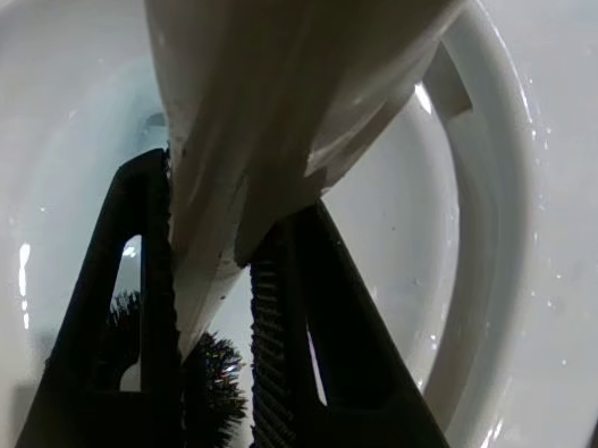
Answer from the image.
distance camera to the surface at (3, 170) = 38.6 centimeters
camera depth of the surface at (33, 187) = 40.2 centimeters
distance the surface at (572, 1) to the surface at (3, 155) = 28.4 centimeters
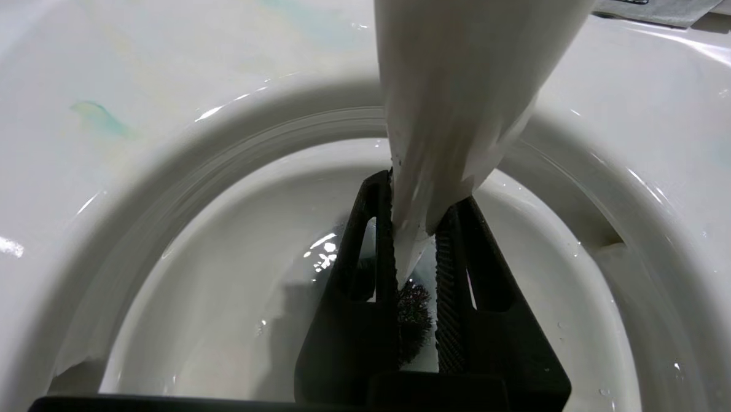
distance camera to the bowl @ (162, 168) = 15.8 centimeters
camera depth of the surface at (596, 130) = 17.2 centimeters
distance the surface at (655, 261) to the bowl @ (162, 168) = 22.0 centimeters
